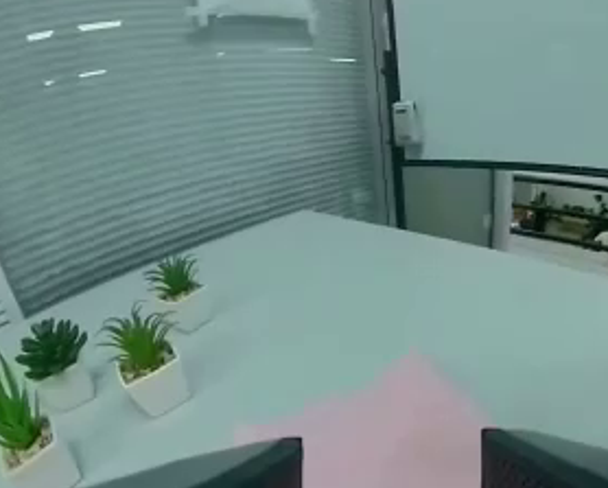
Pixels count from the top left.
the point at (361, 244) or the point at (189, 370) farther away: point at (361, 244)
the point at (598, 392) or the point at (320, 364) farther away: point at (320, 364)
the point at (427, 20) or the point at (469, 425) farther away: point at (427, 20)
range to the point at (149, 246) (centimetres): 75
